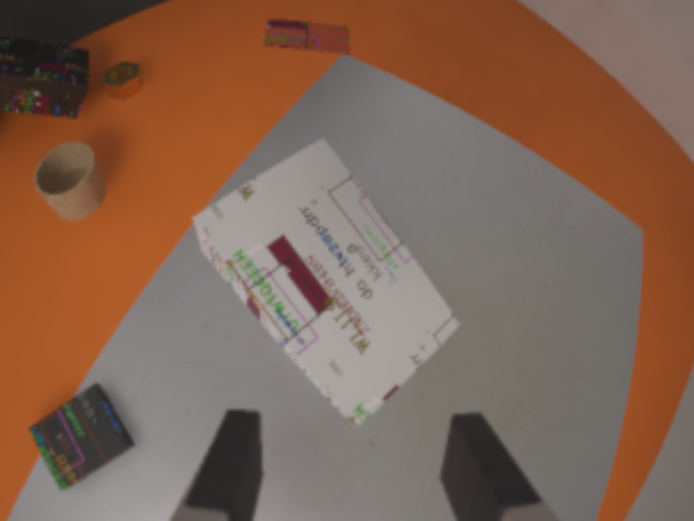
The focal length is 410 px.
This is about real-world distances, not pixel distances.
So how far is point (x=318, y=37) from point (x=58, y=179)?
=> 27.9 centimetres
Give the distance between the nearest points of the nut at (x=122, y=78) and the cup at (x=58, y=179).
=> 7.9 centimetres
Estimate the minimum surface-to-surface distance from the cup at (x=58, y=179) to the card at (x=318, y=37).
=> 20.1 centimetres
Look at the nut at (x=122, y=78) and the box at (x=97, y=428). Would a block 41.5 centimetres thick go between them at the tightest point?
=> no
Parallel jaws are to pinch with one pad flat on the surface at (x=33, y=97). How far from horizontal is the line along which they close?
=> 0 degrees
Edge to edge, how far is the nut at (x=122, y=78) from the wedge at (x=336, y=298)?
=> 17.0 centimetres
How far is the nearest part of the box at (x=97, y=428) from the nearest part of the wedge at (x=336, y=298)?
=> 10.2 centimetres
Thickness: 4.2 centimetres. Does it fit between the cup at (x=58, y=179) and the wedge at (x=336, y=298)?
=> yes
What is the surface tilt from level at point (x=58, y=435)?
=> 0 degrees
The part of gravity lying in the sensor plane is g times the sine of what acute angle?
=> 28 degrees
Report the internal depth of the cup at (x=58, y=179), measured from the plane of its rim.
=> 2.6 centimetres
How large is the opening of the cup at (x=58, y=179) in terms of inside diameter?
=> 4.3 centimetres
